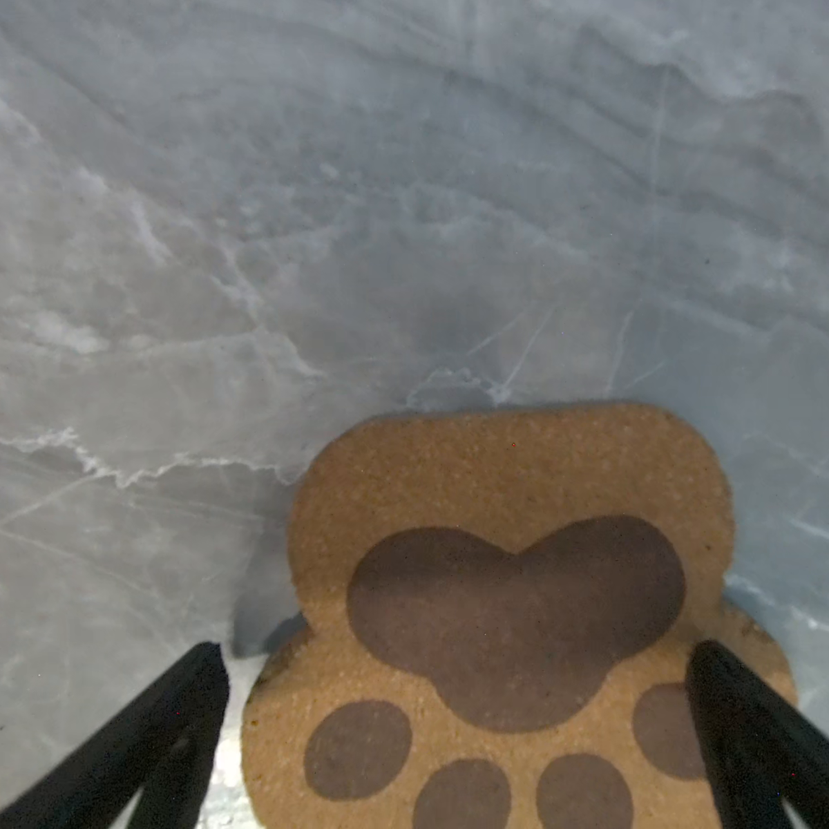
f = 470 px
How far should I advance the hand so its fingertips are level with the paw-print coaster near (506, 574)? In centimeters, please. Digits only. 0.8
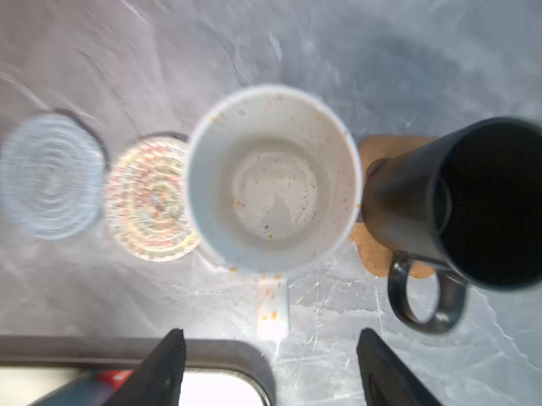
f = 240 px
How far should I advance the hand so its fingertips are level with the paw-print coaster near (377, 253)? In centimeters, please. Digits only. 11.2
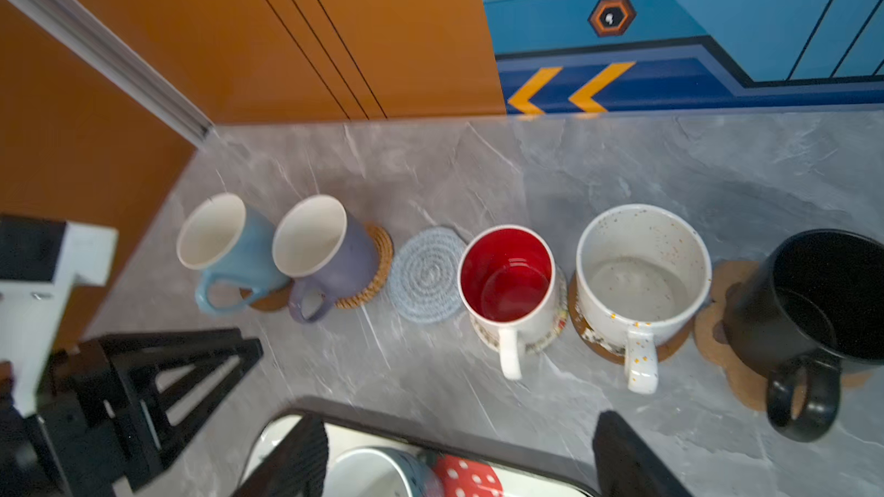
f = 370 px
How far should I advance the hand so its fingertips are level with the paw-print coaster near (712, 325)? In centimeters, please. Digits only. 18.7
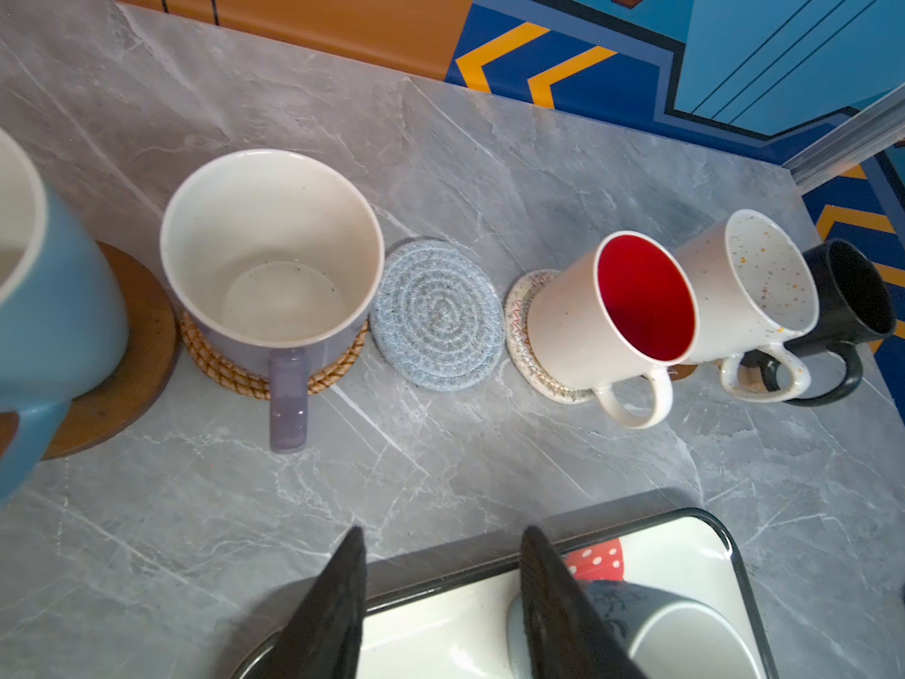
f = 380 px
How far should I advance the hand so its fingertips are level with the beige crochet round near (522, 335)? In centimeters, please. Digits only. 20.2
